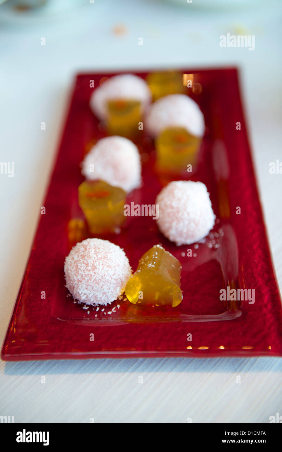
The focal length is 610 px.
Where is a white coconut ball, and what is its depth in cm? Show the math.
Position in the image: (97, 272)
Endpoints: (88, 304), (104, 240)
Size in the image = sqrt((104 - 88)**2 + (304 - 240)**2) = 66 px
True size ~ 3.1 cm
Distance from the camera = focal length * true size / size in the image = 610 * 3.1 / 66 = 28.7 cm
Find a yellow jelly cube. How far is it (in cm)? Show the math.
Position in the image: (156, 280)
Endpoints: (146, 305), (167, 251)
Size in the image = sqrt((167 - 146)**2 + (305 - 251)**2) = 58 px
True size ~ 2.7 cm
Distance from the camera = focal length * true size / size in the image = 610 * 2.7 / 58 = 28.4 cm
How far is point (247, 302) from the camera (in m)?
0.275
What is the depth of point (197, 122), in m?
0.361
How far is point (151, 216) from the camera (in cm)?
32.5
